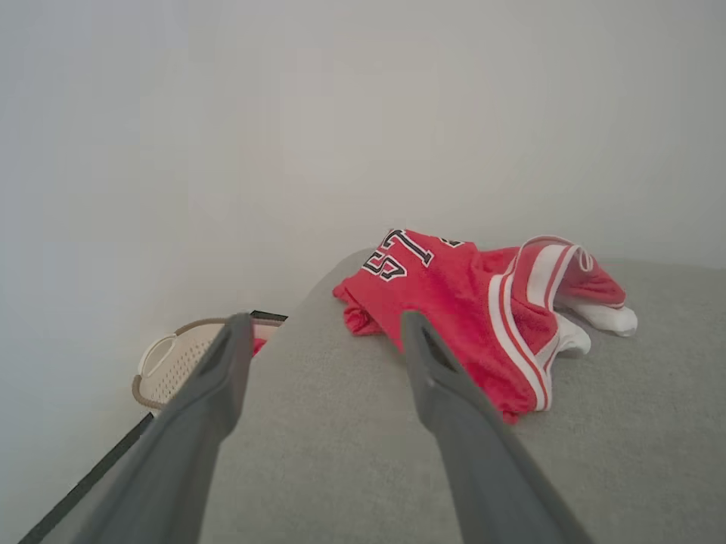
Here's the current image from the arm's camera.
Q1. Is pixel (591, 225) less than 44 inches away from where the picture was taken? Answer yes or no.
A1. Yes

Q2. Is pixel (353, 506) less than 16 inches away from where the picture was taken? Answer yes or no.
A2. Yes

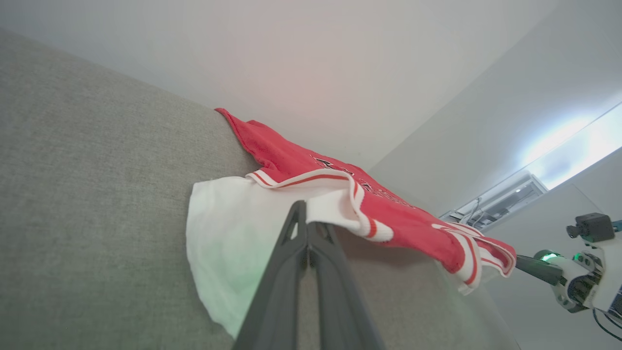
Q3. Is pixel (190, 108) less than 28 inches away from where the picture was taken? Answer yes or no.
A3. Yes

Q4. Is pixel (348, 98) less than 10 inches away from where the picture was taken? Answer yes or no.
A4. No

